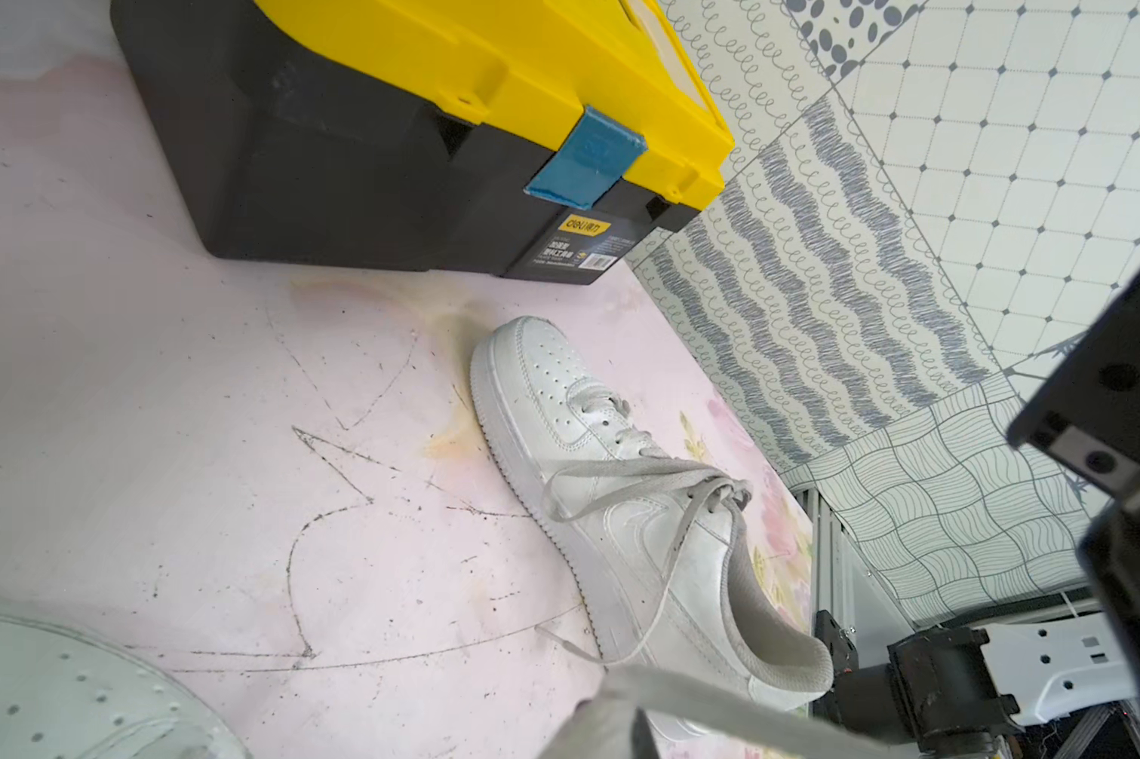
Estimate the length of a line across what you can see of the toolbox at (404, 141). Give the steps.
Physical span ≈ 35.2 cm
Endpoints: (160, 141), (732, 141)
Apparent span = 732 - 160 = 572 px
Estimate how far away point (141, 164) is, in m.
0.247
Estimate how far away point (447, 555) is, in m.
0.278
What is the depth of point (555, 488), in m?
0.308
